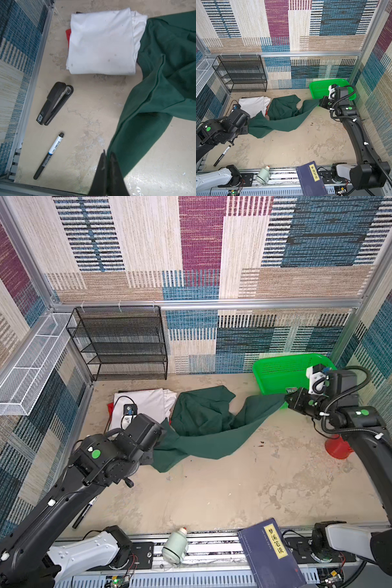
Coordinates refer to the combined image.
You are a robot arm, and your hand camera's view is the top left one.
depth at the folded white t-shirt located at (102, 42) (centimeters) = 35.3
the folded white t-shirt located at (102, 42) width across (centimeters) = 23.2
